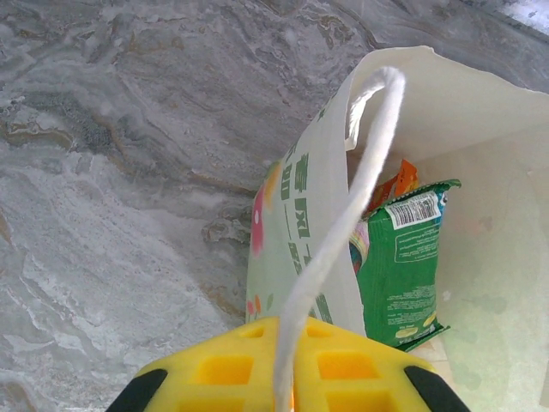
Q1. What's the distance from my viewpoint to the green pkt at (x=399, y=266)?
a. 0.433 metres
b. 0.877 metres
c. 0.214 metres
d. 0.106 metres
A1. c

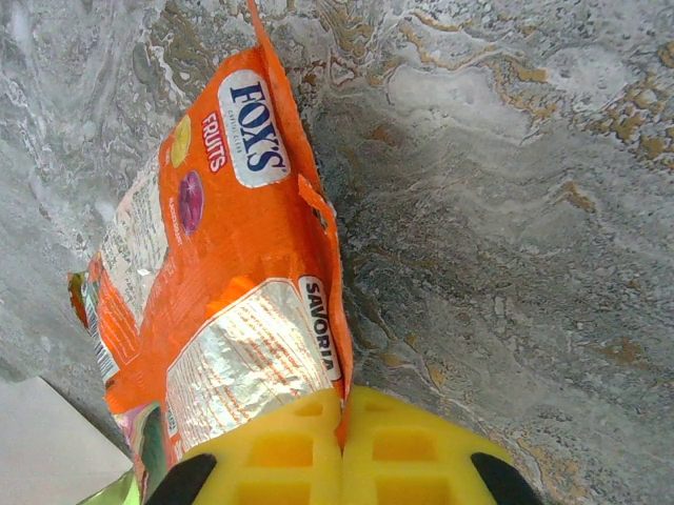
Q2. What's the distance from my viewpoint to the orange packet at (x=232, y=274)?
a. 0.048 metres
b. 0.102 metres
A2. b

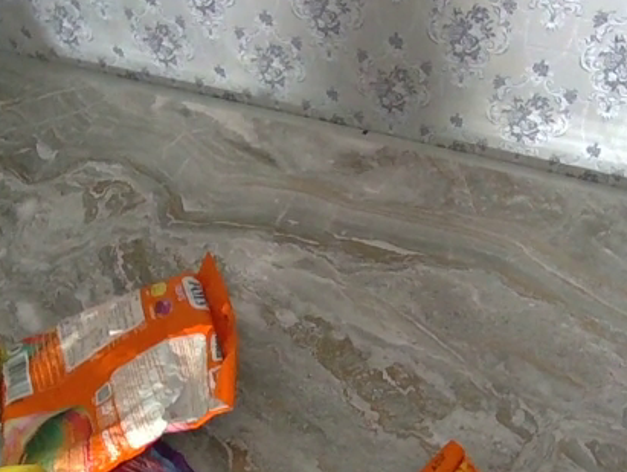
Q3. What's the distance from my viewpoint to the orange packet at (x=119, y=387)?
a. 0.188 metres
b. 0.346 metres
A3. b

